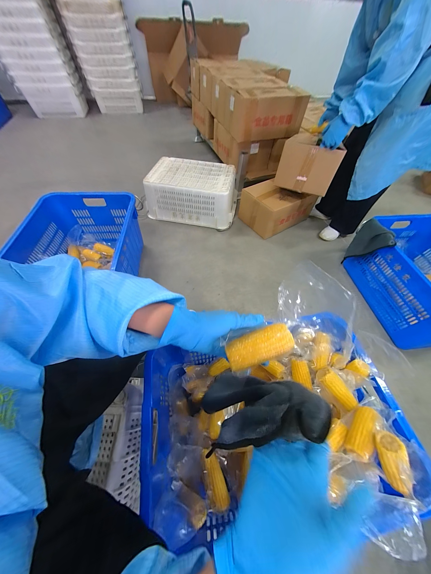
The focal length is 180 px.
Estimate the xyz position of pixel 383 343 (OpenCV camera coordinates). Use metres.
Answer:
(0.385, 0.129, 0.416)

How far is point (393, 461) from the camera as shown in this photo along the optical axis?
34.2cm

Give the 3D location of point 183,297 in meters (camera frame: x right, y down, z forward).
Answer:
(-0.053, 0.018, 0.300)

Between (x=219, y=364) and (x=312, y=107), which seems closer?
(x=219, y=364)

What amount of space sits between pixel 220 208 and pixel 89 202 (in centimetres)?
72.1

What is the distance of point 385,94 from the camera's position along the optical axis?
2.236 feet

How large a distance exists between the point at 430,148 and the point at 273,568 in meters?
1.509

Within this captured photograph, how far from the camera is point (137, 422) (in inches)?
20.68

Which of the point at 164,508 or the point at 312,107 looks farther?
the point at 312,107

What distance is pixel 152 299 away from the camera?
25.8 centimetres

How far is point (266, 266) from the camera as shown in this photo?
42.68 inches

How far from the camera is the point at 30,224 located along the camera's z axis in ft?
2.785

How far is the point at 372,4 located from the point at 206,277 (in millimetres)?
1269

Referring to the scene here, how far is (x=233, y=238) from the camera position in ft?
4.053

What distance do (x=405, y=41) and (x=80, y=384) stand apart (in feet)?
4.534

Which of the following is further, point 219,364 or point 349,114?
point 349,114

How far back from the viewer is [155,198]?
1.192 m

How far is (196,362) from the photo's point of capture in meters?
0.711

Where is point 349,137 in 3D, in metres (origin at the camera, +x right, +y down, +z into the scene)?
(0.741, -0.830, 1.007)

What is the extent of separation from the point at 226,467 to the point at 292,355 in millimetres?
358

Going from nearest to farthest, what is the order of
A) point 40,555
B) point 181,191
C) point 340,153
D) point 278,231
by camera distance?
point 40,555
point 340,153
point 181,191
point 278,231

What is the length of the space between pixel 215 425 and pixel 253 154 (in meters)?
1.652

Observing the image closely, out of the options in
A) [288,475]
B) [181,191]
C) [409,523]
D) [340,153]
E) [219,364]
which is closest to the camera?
[288,475]
